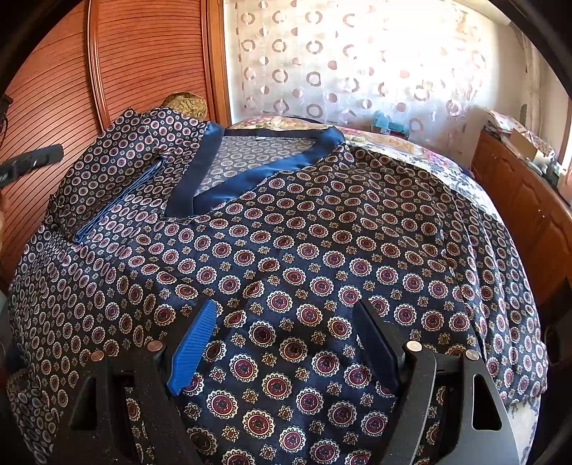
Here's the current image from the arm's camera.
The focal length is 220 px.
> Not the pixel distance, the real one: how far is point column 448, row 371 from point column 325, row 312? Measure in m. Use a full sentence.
A straight line from point column 448, row 371 to point column 325, row 312 would be 0.079 meters long.
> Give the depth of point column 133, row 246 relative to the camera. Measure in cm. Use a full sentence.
Point column 133, row 246 appears at a camera distance of 16.3 centimeters.
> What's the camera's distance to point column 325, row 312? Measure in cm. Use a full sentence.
Point column 325, row 312 has a depth from the camera of 12.5 centimeters.
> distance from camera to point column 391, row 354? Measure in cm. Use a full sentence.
Point column 391, row 354 sits 6.6 centimeters from the camera.
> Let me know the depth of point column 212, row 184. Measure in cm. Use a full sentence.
Relative to the camera, point column 212, row 184 sits at a depth of 23.8 centimeters.
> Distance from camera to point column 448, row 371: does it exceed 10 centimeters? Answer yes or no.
no
